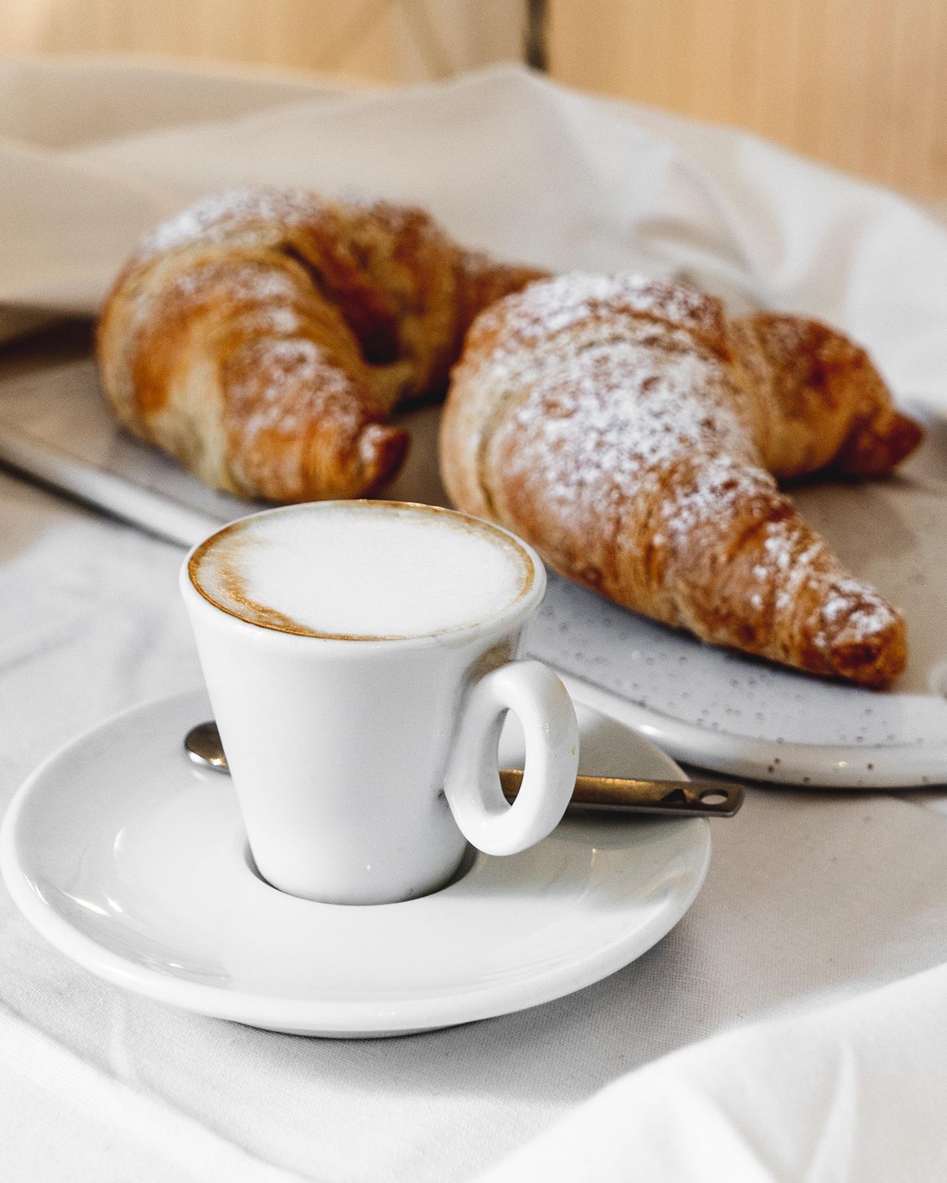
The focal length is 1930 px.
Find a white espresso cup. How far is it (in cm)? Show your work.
Position in the image: (377, 693)
Opposite edges: (298, 505), (451, 878)
Size in the image = √((451 − 298)² + (878 − 505)²) = 403 px
True size ≈ 6.8 cm
Depth = focal length × true size / size in the image = 1930 × 6.8 / 403 = 32.6 cm
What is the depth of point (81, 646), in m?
0.46
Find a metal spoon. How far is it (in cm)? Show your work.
Position in the image: (582, 792)
Opposite edges: (185, 744), (739, 806)
Size in the image = √((739 − 185)² + (806 − 744)²) = 557 px
True size ≈ 9.8 cm
Depth = focal length × true size / size in the image = 1930 × 9.8 / 557 = 34.0 cm
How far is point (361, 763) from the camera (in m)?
0.32
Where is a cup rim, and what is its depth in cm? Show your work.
Position in the image: (368, 640)
Opposite edges: (180, 579), (542, 583)
Size in the image = √((542 − 180)² + (583 − 579)²) = 362 px
True size ≈ 6.0 cm
Depth = focal length × true size / size in the image = 1930 × 6.0 / 362 = 32.0 cm
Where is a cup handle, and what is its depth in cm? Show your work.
Position in the image: (538, 769)
Opposite edges: (494, 852), (532, 662)
Size in the image = √((532 − 494)² + (852 − 662)²) = 194 px
True size ≈ 3.2 cm
Depth = focal length × true size / size in the image = 1930 × 3.2 / 194 = 31.8 cm
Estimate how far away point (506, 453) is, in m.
0.50
